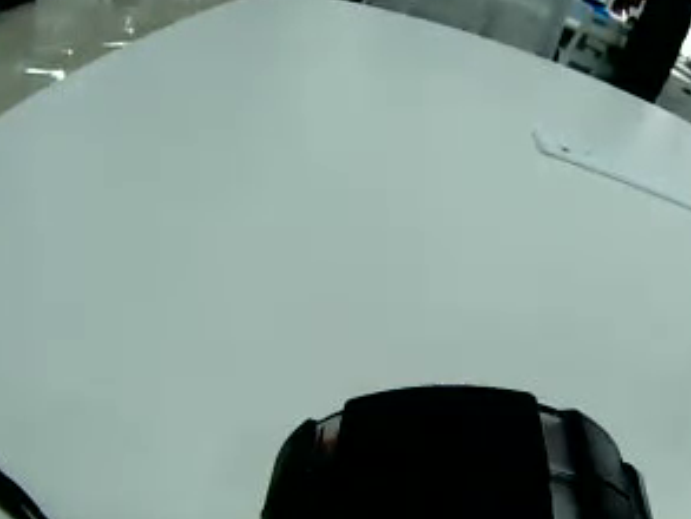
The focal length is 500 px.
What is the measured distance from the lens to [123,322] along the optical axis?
0.194m

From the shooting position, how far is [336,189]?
301mm

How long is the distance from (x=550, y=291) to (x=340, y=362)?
0.434 ft

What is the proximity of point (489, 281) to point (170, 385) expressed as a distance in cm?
16.7

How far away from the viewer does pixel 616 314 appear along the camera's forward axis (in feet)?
0.826

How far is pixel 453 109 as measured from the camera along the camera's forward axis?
1.513 feet

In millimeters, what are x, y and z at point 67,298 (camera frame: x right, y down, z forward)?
(-126, 14, 198)

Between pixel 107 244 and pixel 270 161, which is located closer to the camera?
pixel 107 244

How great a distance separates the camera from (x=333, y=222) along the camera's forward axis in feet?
0.892

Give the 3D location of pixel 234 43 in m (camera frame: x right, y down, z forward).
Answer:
(-0.134, -0.237, 0.513)

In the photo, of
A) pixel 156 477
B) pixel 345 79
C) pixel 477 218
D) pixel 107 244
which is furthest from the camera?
pixel 345 79

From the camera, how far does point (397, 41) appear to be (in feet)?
2.131

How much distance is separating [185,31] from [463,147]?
37.0 cm

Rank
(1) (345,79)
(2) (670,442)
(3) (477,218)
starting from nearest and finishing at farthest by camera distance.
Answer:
(2) (670,442) → (3) (477,218) → (1) (345,79)

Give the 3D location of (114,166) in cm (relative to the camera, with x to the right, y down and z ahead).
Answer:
(-14.5, -5.8, 28.3)

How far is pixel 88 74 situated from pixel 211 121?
168 mm

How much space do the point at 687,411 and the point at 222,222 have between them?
0.258 m

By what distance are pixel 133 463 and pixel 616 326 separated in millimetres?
244

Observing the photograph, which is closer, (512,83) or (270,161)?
(270,161)

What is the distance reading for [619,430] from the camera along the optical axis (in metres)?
0.185

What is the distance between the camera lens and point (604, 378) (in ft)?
0.690

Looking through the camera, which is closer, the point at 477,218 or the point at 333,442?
the point at 333,442

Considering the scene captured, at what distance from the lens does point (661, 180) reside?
1.498ft
